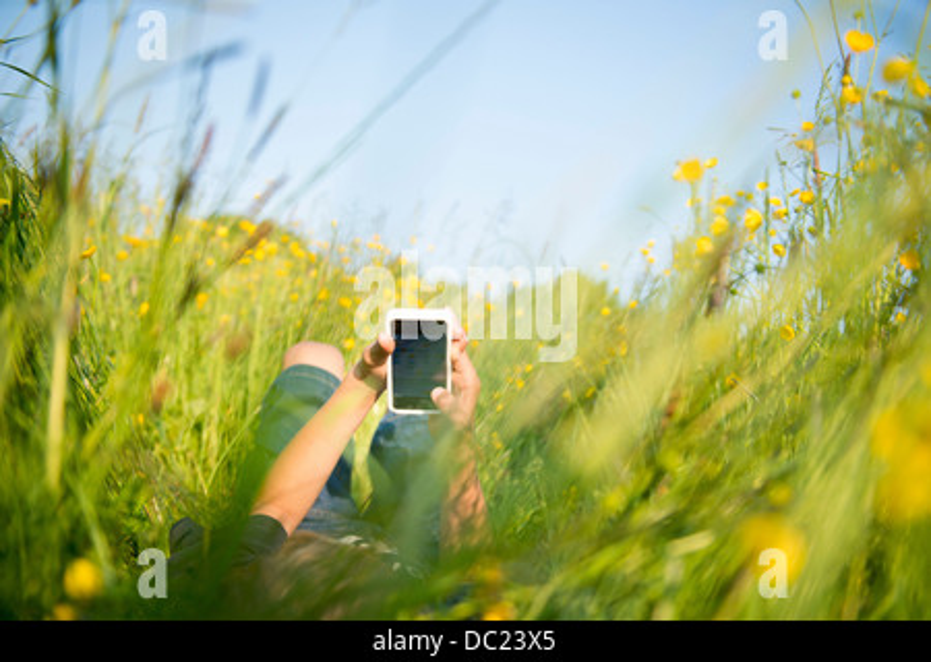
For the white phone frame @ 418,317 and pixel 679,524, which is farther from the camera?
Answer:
the white phone frame @ 418,317
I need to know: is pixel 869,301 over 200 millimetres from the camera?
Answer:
yes
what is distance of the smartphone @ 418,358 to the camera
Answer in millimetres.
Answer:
627 millimetres
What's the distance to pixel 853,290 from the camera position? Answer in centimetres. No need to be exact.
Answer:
36 centimetres
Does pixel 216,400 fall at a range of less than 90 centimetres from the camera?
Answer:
yes
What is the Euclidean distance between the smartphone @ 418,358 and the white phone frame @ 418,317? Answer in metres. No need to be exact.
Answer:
0.05 metres
